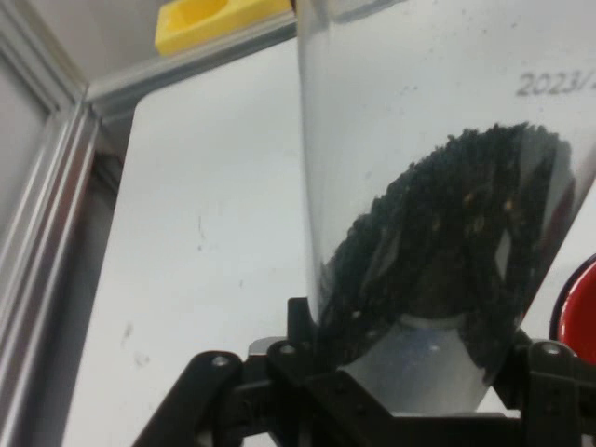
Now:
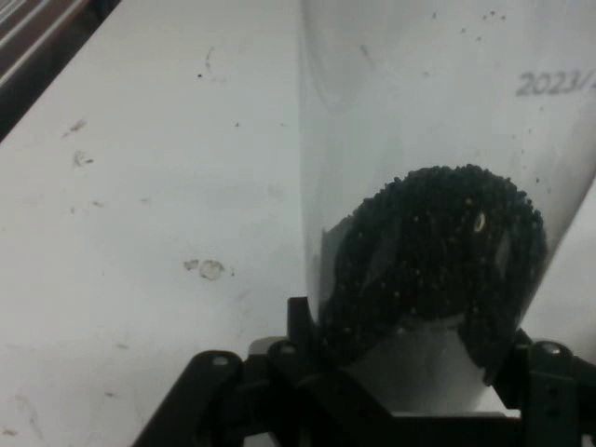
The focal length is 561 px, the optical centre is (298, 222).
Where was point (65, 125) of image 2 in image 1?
[119, 335]
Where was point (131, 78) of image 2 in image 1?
[151, 271]
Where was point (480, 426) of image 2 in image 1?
on the gripper
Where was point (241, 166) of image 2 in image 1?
[256, 322]
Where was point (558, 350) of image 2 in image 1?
on the gripper
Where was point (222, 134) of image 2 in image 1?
[233, 298]
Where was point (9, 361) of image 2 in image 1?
out of view
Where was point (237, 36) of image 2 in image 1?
[215, 197]
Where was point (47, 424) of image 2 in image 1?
out of view
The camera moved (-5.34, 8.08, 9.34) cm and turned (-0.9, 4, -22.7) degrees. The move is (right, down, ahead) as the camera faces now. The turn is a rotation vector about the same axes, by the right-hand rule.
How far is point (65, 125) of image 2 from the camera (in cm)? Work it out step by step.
In image 1: (119, 335)
Lens distortion: small
With the camera's turn undone = (119, 335) rotated by (0.9, -4, 22.7) degrees = (47, 242)
Parallax in y = 242 - 125 = 117 px
Pixels from centre = 242 - 222 = 20 px
Depth = (focal length * move down - pixels from centre * move ahead) / parallax = (561 * 8.08 - 20 * 9.34) / 117 = (4532.88 - 186.8) / 117 = 4346.08 / 117 = 37.1 cm
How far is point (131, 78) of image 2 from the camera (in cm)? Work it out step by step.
In image 1: (151, 271)
Lens distortion: small
With the camera's turn undone = (151, 271) rotated by (0.9, -4, 22.7) degrees = (103, 194)
Parallax in y = 194 - 78 = 116 px
Pixels from centre = 194 - 222 = -28 px
Depth = (focal length * move down - pixels from centre * move ahead) / parallax = (561 * 8.08 - (-28) * 9.34) / 116 = (4532.88 - (-261.52)) / 116 = 4794.4 / 116 = 41.3 cm
